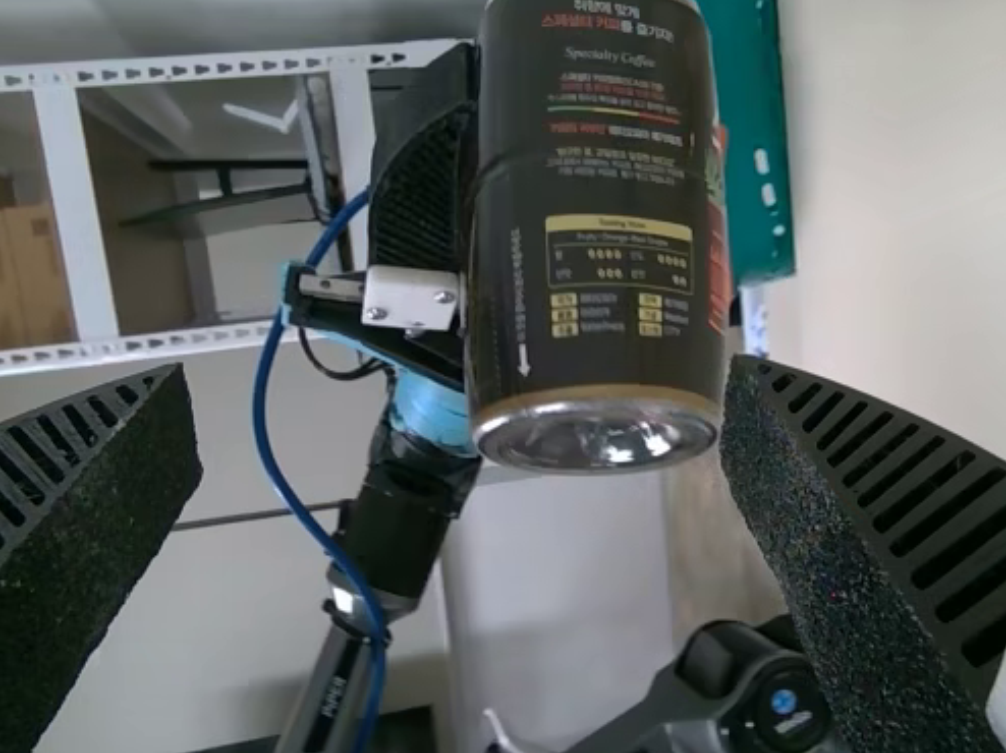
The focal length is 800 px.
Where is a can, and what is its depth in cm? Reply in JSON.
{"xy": [597, 259], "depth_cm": 17.3}
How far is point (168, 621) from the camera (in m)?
2.486
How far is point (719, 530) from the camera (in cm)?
248.0
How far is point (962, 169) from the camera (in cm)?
42.8
